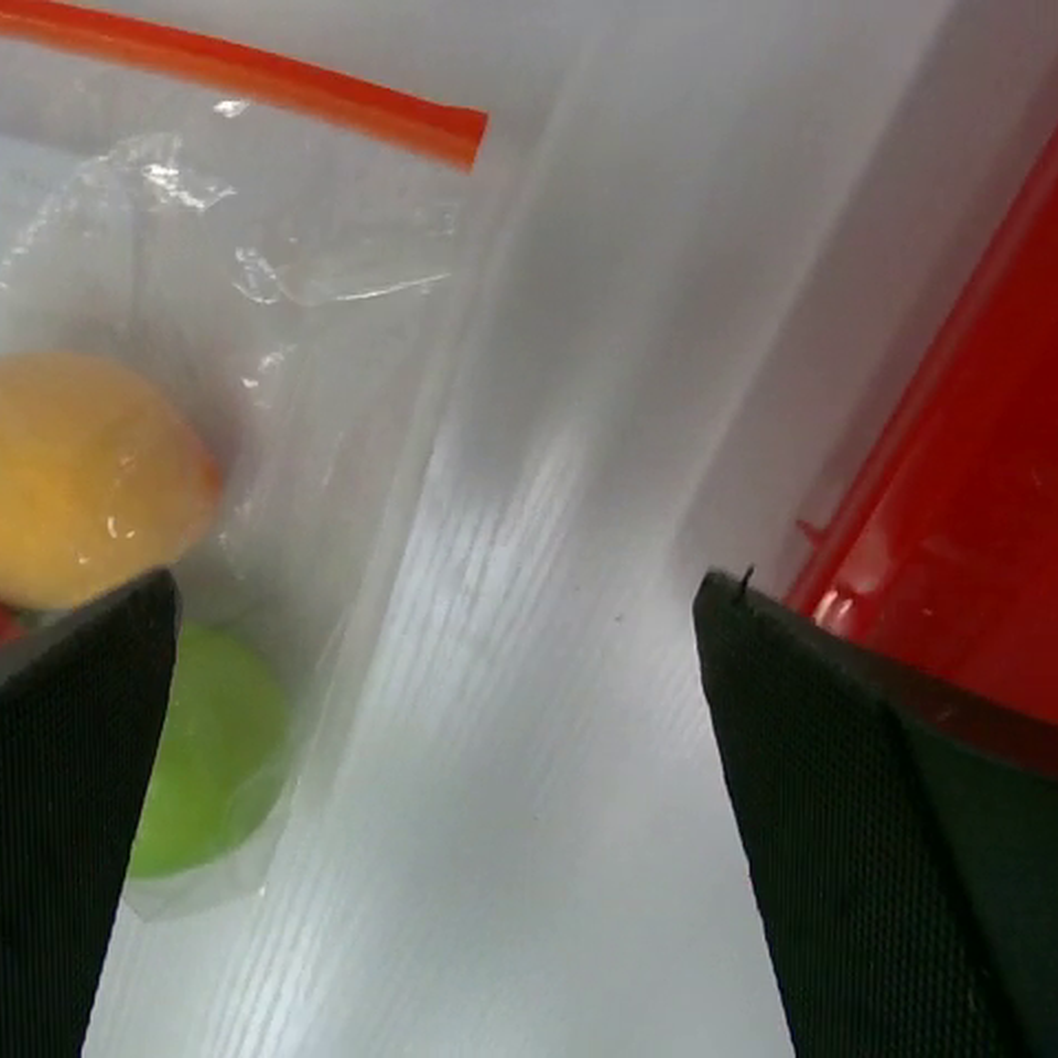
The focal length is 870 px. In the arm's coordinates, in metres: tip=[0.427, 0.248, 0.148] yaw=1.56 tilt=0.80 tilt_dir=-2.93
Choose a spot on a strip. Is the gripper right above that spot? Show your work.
Strip: pixel (437, 131)
Where the gripper would land: (527, 542)
Offset right in the image ≈ -0.025 m
Offset up in the image ≈ 0.126 m
Image right, in the arm's axes = (cos(yaw), sin(yaw)) = (cos(1.56), sin(1.56)) = (0.011, 1.000)
Image up, in the arm's axes = (-sin(yaw), cos(yaw)) = (-1.000, 0.011)
Move = offset right · image right + offset up · image up = -0.025 · (0.011, 1.000) + 0.126 · (-1.000, 0.011) = (-0.126, -0.024) m
Goal = tip + move = (0.427, 0.248) + (-0.126, -0.024) = (0.301, 0.224) m
Distance to move = √((-0.126)² + (-0.024)²) = 0.128 m
Lined up (within 0.02 m)? 0.128 ≥ 0.02, so no
